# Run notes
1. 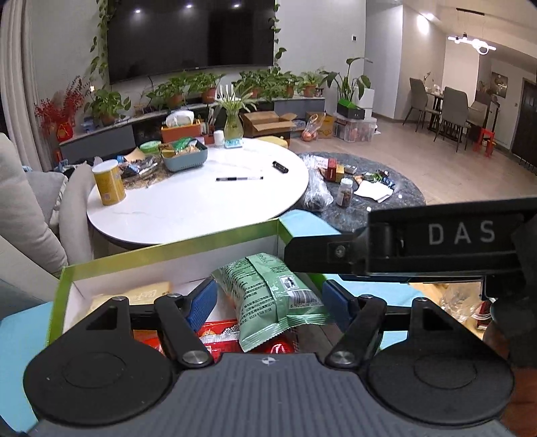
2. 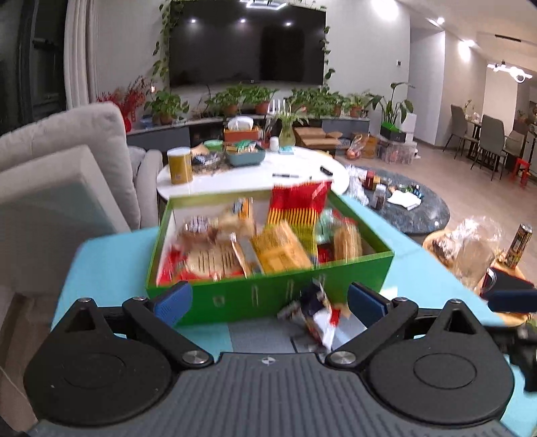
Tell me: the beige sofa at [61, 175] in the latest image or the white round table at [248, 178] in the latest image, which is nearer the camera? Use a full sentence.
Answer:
Of the beige sofa at [61, 175] in the latest image and the white round table at [248, 178] in the latest image, the shallower in depth is the beige sofa.
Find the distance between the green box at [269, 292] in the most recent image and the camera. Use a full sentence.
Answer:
The camera depth at the green box at [269, 292] in the most recent image is 251mm.
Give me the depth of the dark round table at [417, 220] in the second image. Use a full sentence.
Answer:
Along the camera's viewing axis, the dark round table at [417, 220] in the second image is 823mm out.
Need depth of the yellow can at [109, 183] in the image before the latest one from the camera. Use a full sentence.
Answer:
The z-distance from the camera to the yellow can at [109, 183] in the image before the latest one is 608mm.
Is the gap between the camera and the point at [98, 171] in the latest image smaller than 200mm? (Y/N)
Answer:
N.
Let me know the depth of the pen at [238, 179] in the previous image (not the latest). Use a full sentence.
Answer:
The estimated depth of the pen at [238, 179] in the previous image (not the latest) from the camera is 755mm.
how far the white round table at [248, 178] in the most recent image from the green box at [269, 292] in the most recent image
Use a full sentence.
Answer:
The distance from the white round table at [248, 178] in the most recent image to the green box at [269, 292] in the most recent image is 685mm.
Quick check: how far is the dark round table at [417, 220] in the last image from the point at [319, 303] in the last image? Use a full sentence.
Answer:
The 3D distance between the dark round table at [417, 220] in the last image and the point at [319, 303] in the last image comes to 773mm.
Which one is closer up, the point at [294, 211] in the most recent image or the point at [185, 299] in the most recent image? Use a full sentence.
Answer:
From the camera's viewpoint, the closer of the point at [294, 211] in the most recent image and the point at [185, 299] in the most recent image is the point at [185, 299] in the most recent image.
